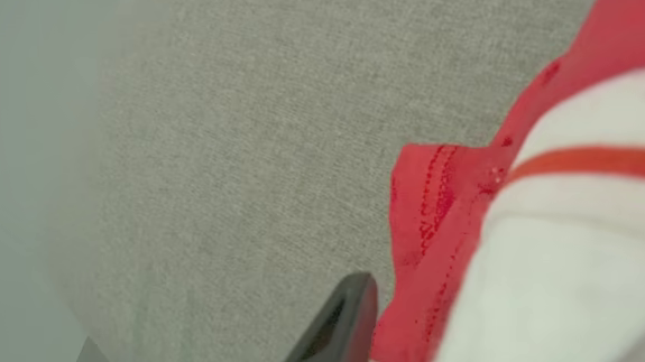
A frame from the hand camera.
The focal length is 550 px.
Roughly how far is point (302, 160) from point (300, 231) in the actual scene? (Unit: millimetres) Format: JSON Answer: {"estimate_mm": 31}
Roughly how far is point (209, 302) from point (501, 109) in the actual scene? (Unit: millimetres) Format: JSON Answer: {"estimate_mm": 162}
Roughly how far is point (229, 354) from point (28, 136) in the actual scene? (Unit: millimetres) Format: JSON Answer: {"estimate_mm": 533}
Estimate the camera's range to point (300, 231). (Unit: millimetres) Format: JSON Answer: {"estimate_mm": 232}
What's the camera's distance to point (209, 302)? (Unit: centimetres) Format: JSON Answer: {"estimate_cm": 26.7}
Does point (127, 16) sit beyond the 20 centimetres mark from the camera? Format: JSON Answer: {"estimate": true}
